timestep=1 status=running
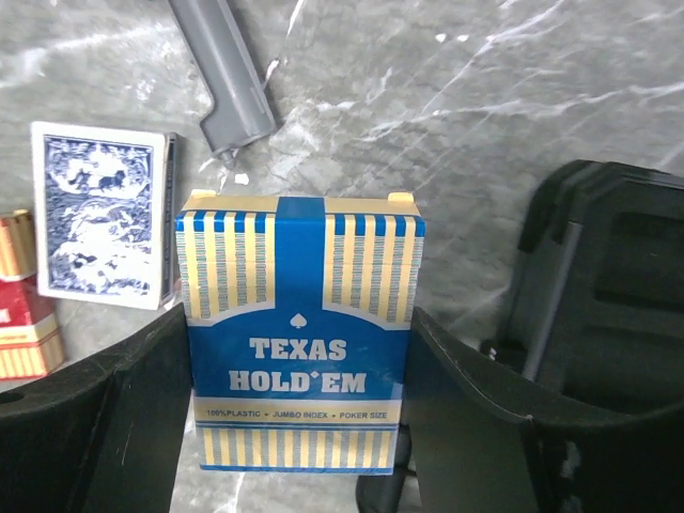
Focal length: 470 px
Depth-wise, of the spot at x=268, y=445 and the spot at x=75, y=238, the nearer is the spot at x=268, y=445.
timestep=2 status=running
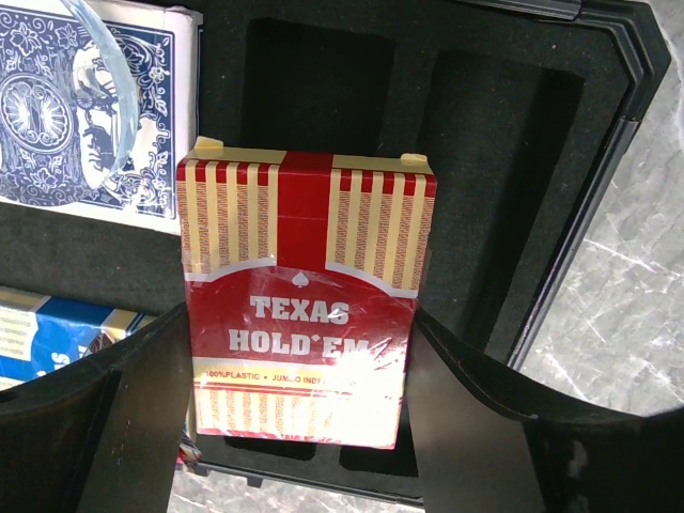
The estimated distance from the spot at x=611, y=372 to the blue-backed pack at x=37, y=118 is twenty-six centimetres.
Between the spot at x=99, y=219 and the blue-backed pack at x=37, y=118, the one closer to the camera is the blue-backed pack at x=37, y=118.
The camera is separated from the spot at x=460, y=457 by nine centimetres.
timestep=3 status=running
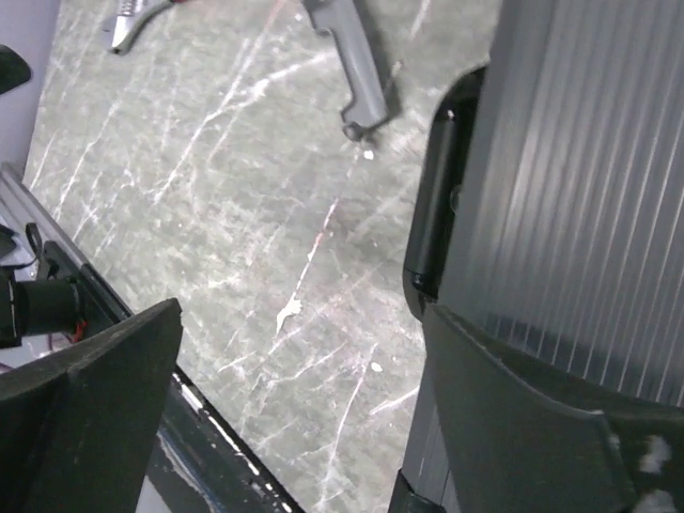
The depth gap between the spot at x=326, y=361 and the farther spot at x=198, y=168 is eight centimetres.
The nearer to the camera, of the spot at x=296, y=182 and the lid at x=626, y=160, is the lid at x=626, y=160.
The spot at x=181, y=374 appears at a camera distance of forty-three centimetres.
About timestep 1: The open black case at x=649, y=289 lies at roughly twenty-three centimetres from the camera.
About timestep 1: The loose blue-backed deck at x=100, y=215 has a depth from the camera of twenty-three centimetres.
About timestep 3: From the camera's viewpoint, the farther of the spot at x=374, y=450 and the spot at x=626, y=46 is the spot at x=374, y=450.
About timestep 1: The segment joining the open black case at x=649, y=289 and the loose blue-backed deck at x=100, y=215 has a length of twenty-seven centimetres.
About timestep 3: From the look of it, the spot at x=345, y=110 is thirty-two centimetres from the camera.
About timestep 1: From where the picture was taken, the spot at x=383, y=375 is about fourteen centimetres away.
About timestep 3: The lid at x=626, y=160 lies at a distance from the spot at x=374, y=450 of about twenty-four centimetres.
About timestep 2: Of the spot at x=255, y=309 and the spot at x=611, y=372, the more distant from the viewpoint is the spot at x=611, y=372.
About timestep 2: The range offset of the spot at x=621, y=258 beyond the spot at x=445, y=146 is five centimetres.
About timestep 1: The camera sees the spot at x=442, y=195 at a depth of twenty-five centimetres.
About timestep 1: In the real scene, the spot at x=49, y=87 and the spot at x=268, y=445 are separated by twenty-one centimetres, point to point.
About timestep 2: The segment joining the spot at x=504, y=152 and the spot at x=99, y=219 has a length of fourteen centimetres.
